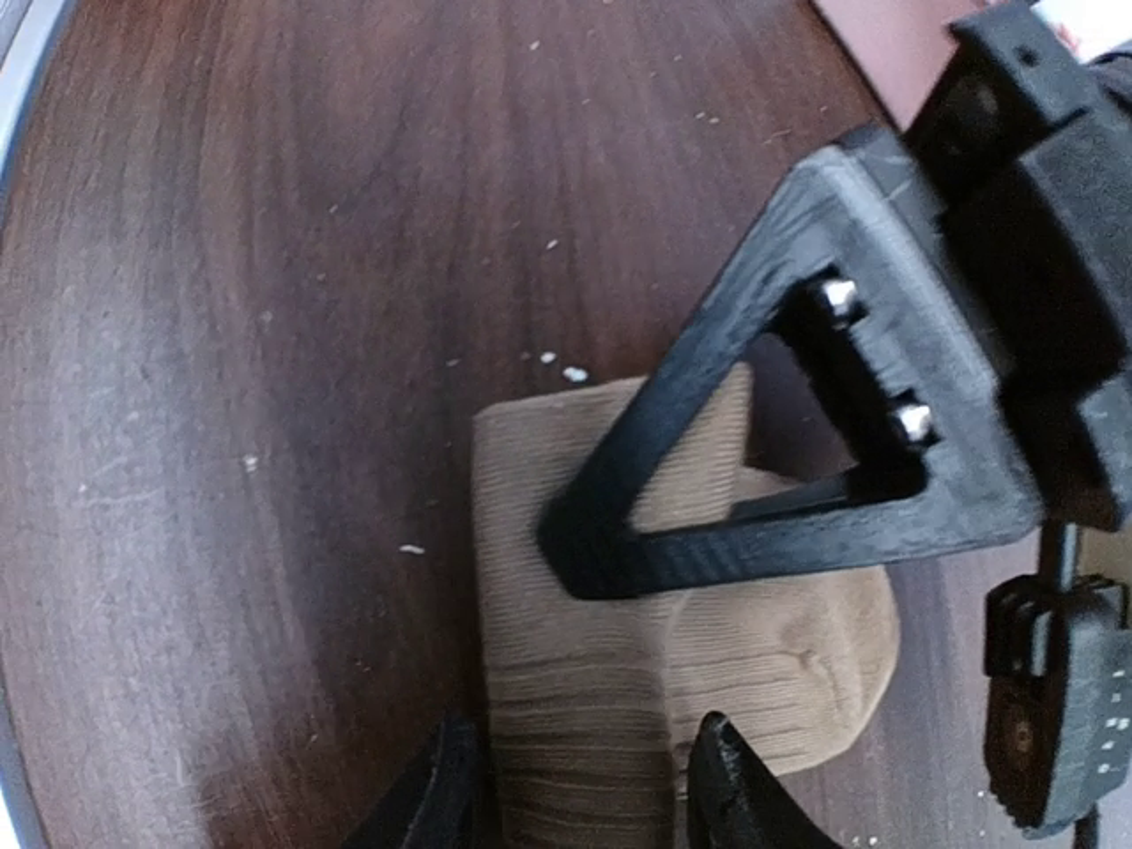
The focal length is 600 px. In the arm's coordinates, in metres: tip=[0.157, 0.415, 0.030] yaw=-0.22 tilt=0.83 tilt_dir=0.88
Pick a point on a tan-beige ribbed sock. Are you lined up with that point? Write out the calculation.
Tan-beige ribbed sock: at (604, 688)
Going straight down, the gripper lands at: (575, 737)
Error right in the picture ≈ 0.005 m
Error up in the picture ≈ 0.008 m
Picture right, in the arm's axes = (cos(yaw), sin(yaw)) = (cos(-0.22), sin(-0.22)) = (0.976, -0.218)
Picture up, in the arm's axes = (-sin(yaw), cos(yaw)) = (0.218, 0.976)
Move = error right × picture right + error up × picture up = 0.005 × (0.976, -0.218) + 0.008 × (0.218, 0.976) = (0.007, 0.007) m
Target = tip + move = (0.157, 0.415) + (0.007, 0.007) = (0.164, 0.422) m
Length of the move = √(0.007² + 0.007²) = 0.010 m
Lined up (within 0.02 m)? 0.010 < 0.02, so yes
